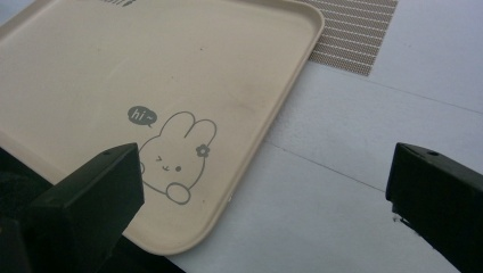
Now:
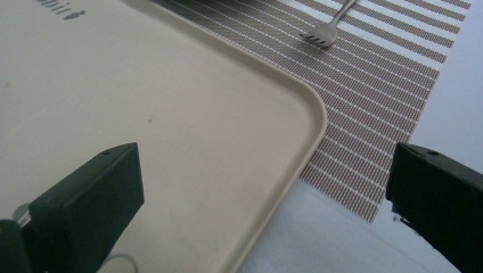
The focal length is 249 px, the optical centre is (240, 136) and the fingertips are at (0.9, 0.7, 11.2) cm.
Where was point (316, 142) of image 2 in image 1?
[316, 38]
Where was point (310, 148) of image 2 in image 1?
[312, 43]
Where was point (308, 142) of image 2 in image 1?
[311, 40]
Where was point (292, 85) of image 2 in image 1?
[295, 8]
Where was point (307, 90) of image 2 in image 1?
[305, 7]
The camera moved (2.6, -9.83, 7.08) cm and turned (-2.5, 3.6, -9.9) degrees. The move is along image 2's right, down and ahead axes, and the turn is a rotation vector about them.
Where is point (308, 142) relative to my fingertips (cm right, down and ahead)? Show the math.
In image 1: (311, 40)
Lens distortion: small
Corrected for the turn = (311, 40) rotated by (2.5, -3.6, 9.9) degrees = (312, 42)
Disparity in y = 42 − 142 = -100 px
Pixels from centre = 42 − 136 = -94 px
Depth = (focal length × move down − pixels from centre × move ahead) / disparity = (249 × (-9.83) − (-94) × 7.08) / (-100) = (-2447.67 − (-665.52)) / (-100) = -1782.15 / (-100) = 17.8 cm
Right of the camera = (x − centre x) × depth / focal length = (308 − 240) × 17.8 / 249 = 4.9 cm
Down from the camera = (y − centre y) × depth / focal length = (142 − 136) × 17.8 / 249 = 0.4 cm
Offset = (right, down, depth) − fingertips = (4.9, 0.4, 17.8) − (0.9, 0.7, 11.2) = (4.0, -0.3, 6.6) cm
Between the fingers? no
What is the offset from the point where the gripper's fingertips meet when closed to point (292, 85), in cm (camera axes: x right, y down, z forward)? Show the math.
In image 1: (295, 8)
Lens distortion: small
Corrected for the turn = (295, 8) rotated by (2.5, -3.6, 9.9) degrees = (302, 6)
Disparity in y = 6 − 85 = -79 px
Pixels from centre = 6 − 136 = -130 px
Depth = (focal length × move down − pixels from centre × move ahead) / disparity = (249 × (-9.83) − (-130) × 7.08) / (-79) = (-2447.67 − (-920.4)) / (-79) = -1527.27 / (-79) = 19.3 cm
Right of the camera = (x − centre x) × depth / focal length = (292 − 240) × 19.3 / 249 = 4.0 cm
Down from the camera = (y − centre y) × depth / focal length = (85 − 136) × 19.3 / 249 = -4.0 cm
Offset = (right, down, depth) − fingertips = (4.0, -4.0, 19.3) − (0.9, 0.7, 11.2) = (3.1, -4.7, 8.1) cm
Between the fingers? no
